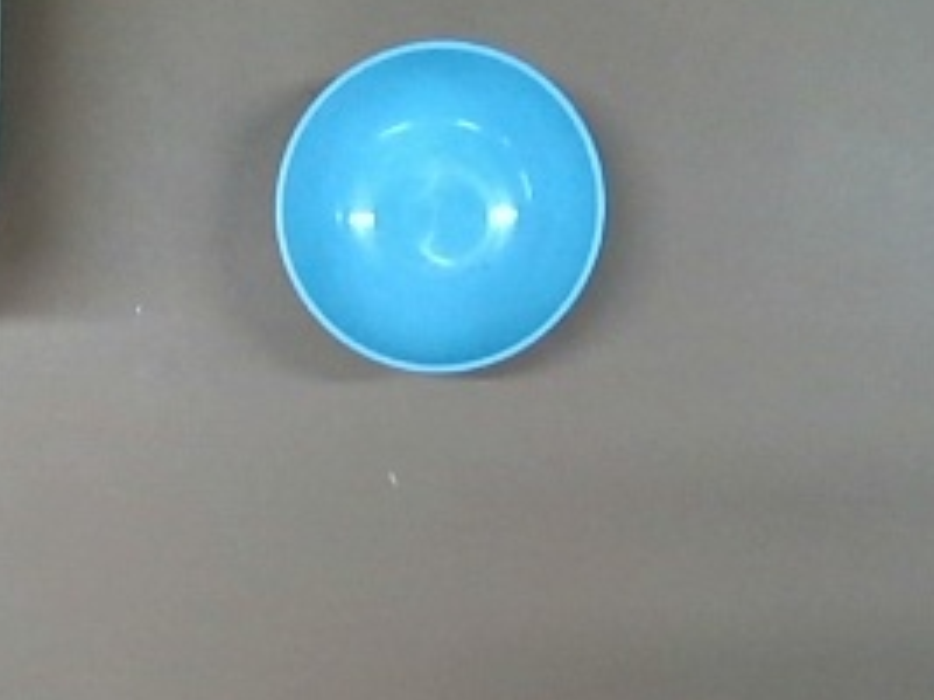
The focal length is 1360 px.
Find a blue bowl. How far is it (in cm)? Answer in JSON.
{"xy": [439, 176], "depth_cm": 58.5}
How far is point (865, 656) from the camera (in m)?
0.626
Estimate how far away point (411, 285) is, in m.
0.590
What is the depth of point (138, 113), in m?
0.614
